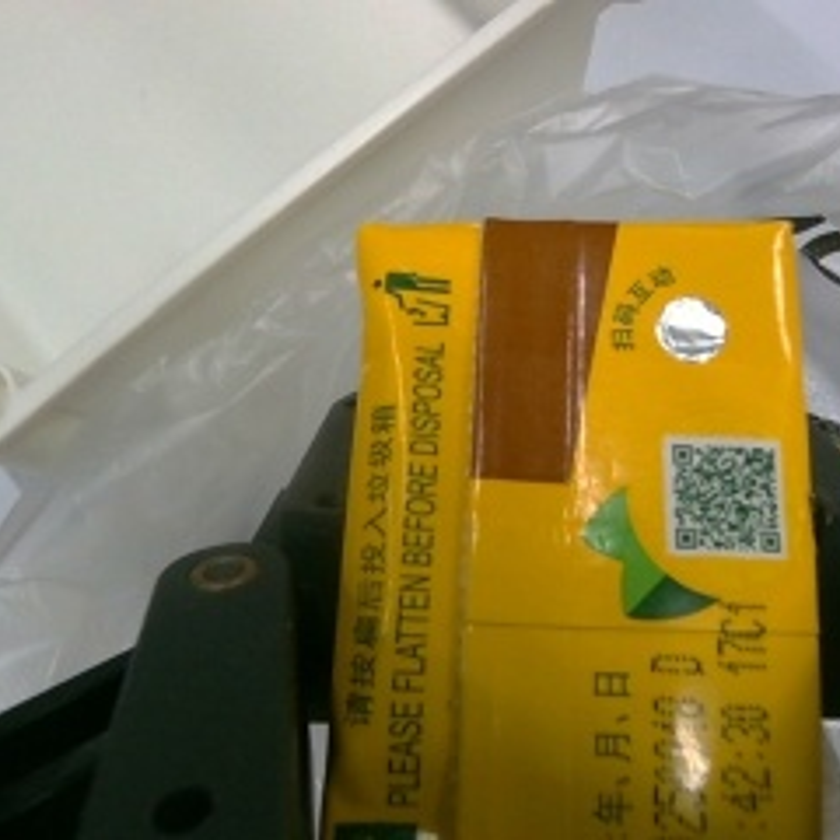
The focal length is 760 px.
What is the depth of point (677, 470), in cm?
7.5
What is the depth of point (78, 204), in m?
0.240
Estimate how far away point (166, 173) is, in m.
0.241
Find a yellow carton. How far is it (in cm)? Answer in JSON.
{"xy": [579, 642], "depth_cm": 7.1}
